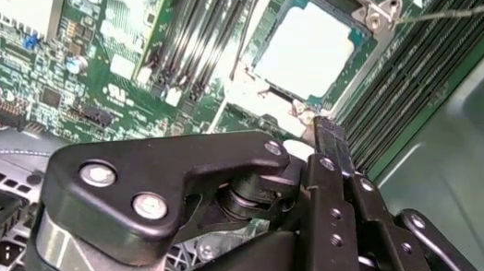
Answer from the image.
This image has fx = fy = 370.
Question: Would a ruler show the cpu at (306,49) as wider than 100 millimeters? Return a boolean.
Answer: false

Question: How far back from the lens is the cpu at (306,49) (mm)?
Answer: Maybe 209 millimeters.

